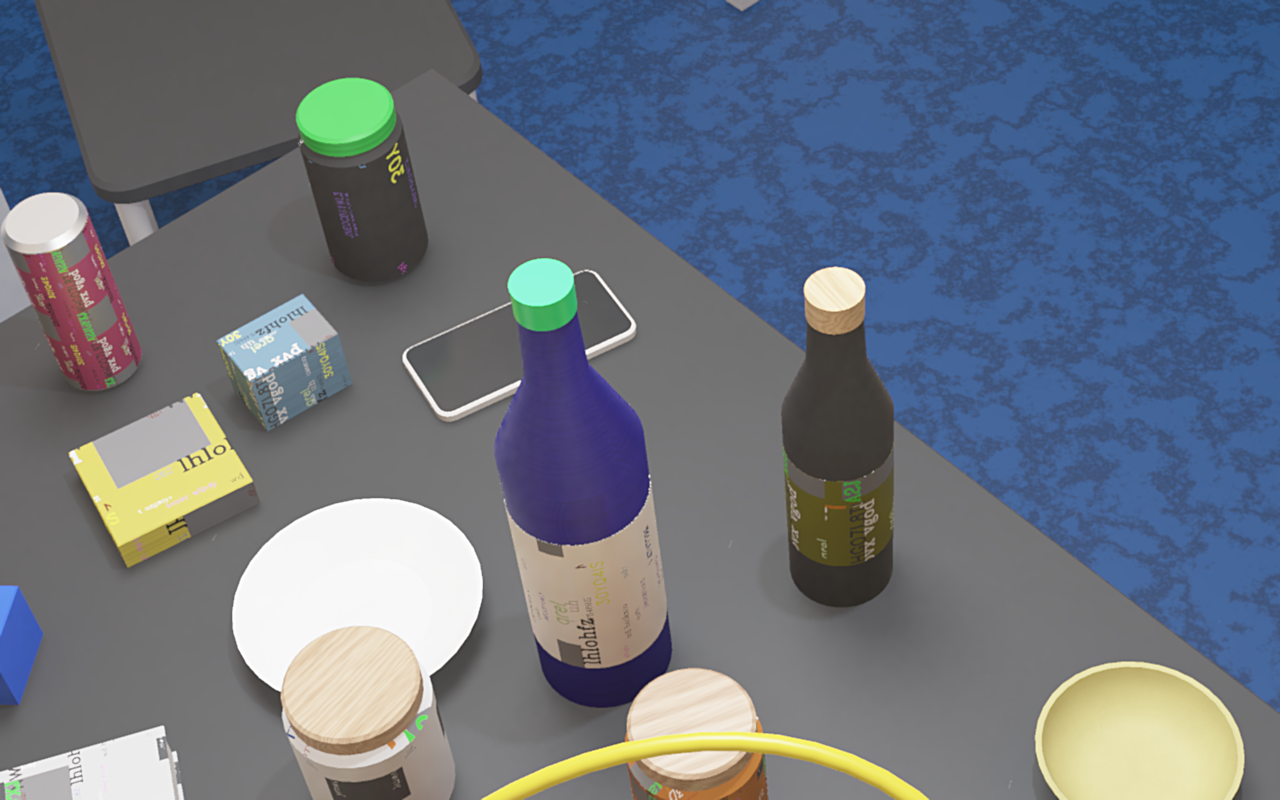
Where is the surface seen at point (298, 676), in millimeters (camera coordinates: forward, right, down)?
(1059, -175, 142)

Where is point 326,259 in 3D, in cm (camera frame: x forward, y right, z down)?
(141.0, -21.4, -9.6)

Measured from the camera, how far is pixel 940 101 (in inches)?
111.72

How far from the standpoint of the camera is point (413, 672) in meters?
1.05

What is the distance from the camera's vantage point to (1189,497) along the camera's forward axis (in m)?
2.36

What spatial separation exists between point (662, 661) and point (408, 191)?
1.252 ft

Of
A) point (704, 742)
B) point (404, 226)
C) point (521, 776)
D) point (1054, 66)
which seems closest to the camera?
point (704, 742)

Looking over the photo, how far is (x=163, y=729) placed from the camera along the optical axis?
3.726 ft

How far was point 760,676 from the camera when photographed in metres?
1.16

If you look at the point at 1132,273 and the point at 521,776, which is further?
the point at 1132,273

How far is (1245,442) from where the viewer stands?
2.40 meters

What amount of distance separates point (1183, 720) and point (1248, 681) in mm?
1150

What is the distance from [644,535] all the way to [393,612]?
0.21 metres

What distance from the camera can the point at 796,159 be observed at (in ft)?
9.14

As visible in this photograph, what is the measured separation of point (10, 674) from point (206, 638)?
11.1 centimetres

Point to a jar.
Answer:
(362, 179)

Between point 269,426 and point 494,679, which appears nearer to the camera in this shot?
point 494,679

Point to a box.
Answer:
(164, 479)

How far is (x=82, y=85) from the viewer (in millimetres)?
2290
